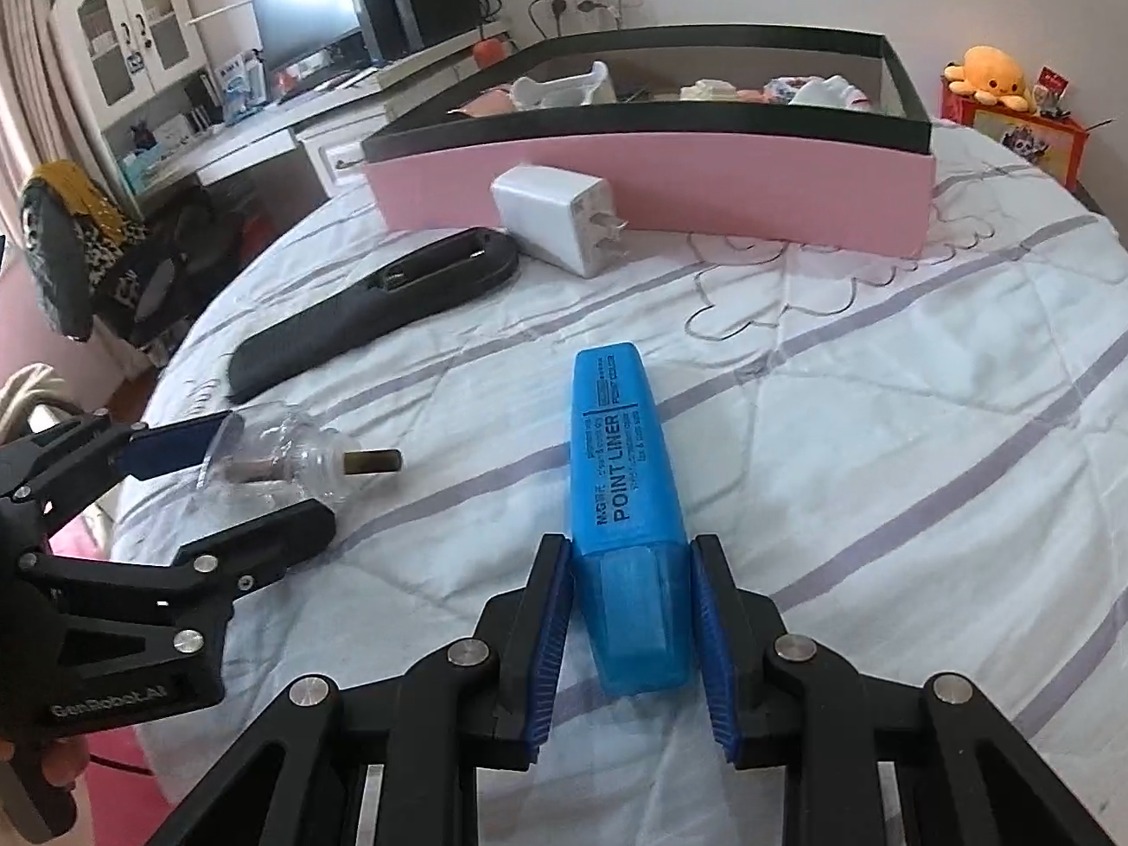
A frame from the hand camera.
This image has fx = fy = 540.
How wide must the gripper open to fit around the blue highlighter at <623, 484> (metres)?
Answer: around 0.025m
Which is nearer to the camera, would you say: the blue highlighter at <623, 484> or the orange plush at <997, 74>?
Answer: the blue highlighter
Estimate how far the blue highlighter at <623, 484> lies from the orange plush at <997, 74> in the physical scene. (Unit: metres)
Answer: around 1.177m
